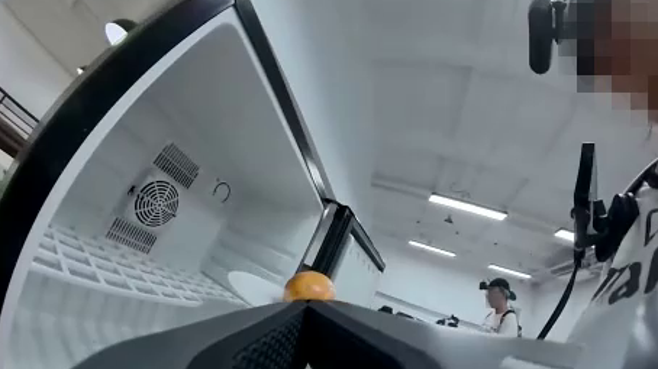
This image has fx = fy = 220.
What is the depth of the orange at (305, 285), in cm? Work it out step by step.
Actual span ≈ 6.6 cm
Edges: (286, 285), (334, 285)
Span in the image = 334 - 286 = 48 px
Distance = focal length · actual span / span in the image = 220 · 6.6 / 48 = 30.2 cm
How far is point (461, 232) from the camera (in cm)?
483.0
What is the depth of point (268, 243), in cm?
42.3
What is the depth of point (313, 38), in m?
1.551
